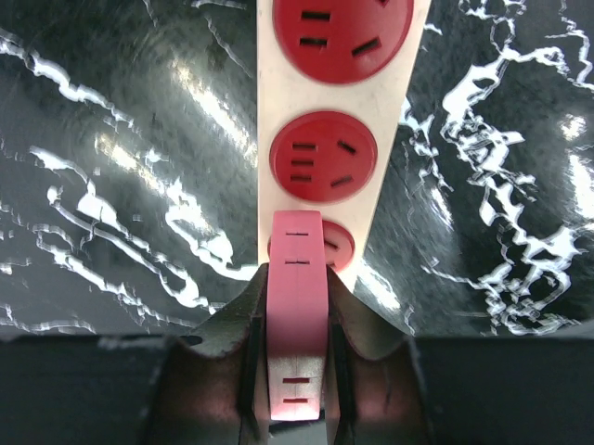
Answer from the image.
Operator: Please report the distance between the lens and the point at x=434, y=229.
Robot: 0.188 m
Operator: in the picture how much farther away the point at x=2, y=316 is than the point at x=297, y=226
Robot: 0.102 m
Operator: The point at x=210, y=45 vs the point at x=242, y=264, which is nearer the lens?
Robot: The point at x=210, y=45
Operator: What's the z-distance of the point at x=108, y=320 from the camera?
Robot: 0.238 m
